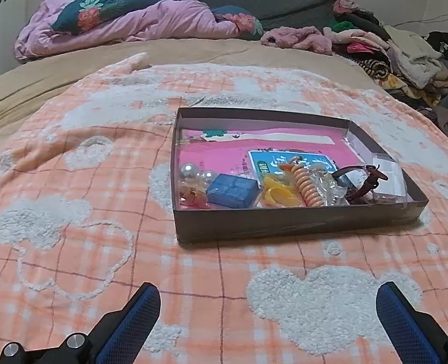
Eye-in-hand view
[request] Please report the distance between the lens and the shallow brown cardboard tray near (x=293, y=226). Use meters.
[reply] 0.243
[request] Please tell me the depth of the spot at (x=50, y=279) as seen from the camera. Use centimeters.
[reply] 19.2
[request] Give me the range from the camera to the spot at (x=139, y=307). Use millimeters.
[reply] 90
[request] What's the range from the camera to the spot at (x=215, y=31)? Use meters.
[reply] 1.335
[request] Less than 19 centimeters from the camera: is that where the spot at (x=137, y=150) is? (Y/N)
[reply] N.
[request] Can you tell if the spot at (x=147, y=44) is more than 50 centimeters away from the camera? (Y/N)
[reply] Y.
